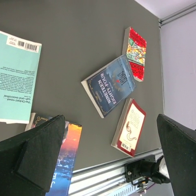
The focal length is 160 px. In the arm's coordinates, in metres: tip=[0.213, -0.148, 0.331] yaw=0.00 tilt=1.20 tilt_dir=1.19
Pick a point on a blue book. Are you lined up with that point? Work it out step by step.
Blue book: pixel (111, 85)
Going straight down, the gripper lands at: (23, 123)
Error right in the image ~ 0.275 m
Error up in the image ~ 0.135 m
Image right, in the arm's axes = (cos(yaw), sin(yaw)) = (cos(0.00), sin(0.00)) = (1.000, 0.000)
Image up, in the arm's axes = (-sin(yaw), cos(yaw)) = (0.000, 1.000)
Move = error right * image right + error up * image up = 0.275 * (1.000, 0.000) + 0.135 * (0.000, 1.000) = (0.275, 0.135) m
New position = tip + move = (0.213, -0.148) + (0.275, 0.135) = (0.488, -0.013) m
Length of the move = sqrt(0.275**2 + 0.135**2) = 0.306 m
Lined up (within 0.02 m)? 0.306 >= 0.02, so no
